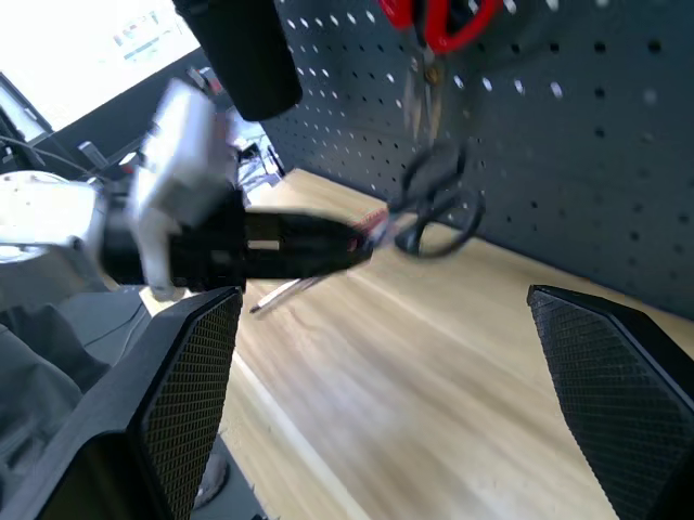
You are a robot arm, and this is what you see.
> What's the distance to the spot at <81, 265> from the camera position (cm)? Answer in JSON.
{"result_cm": 21}
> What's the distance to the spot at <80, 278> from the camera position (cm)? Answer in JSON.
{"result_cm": 22}
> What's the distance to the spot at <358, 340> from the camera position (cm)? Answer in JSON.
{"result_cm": 38}
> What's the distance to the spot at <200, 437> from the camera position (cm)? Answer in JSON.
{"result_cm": 8}
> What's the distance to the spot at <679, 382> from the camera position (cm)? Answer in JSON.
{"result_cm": 6}
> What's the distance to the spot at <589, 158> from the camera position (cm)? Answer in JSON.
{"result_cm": 25}
